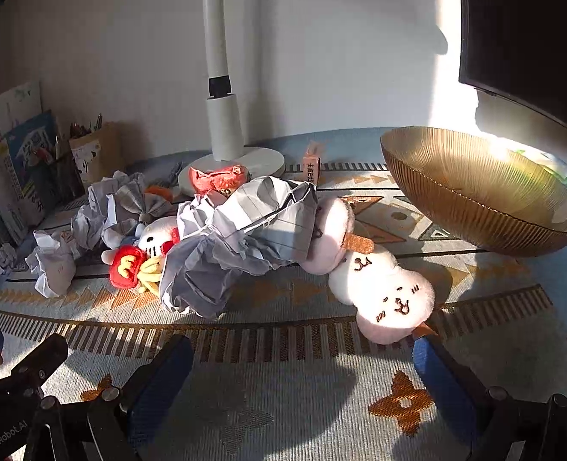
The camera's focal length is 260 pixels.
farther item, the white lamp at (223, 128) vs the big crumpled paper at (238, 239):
the white lamp
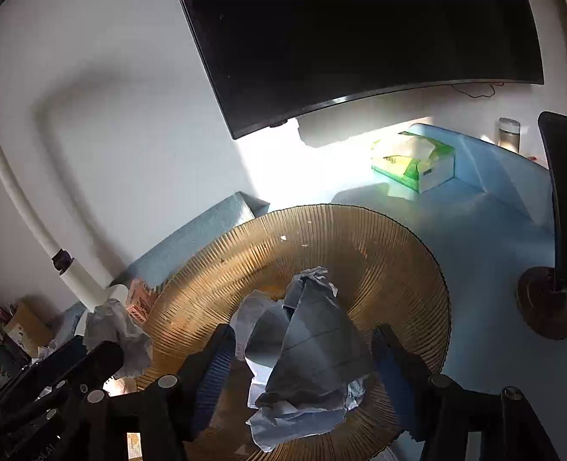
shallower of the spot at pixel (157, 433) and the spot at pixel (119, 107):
the spot at pixel (157, 433)
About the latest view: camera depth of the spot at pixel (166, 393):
2.5in
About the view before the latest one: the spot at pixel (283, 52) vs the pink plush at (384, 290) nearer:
the pink plush at (384, 290)
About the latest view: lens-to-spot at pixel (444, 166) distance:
14.5in
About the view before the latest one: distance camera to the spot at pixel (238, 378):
5.5in
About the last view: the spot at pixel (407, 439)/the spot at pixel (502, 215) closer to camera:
the spot at pixel (407, 439)
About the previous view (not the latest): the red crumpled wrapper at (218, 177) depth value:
8.4in
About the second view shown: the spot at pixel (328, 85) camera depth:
12.5in
